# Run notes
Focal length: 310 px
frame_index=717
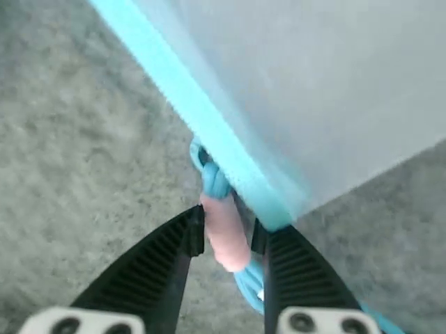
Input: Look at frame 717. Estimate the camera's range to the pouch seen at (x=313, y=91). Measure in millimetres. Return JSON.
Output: {"result_mm": 113}
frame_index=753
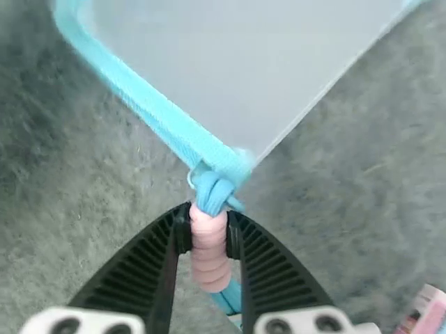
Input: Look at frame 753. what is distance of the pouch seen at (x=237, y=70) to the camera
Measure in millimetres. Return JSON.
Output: {"result_mm": 218}
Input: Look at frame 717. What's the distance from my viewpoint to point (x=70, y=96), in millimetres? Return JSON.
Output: {"result_mm": 115}
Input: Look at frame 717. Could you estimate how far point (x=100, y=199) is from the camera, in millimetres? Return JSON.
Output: {"result_mm": 135}
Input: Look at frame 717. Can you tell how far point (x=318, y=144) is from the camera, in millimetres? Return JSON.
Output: {"result_mm": 122}
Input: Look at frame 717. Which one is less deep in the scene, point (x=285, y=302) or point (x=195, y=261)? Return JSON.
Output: {"result": "point (x=285, y=302)"}
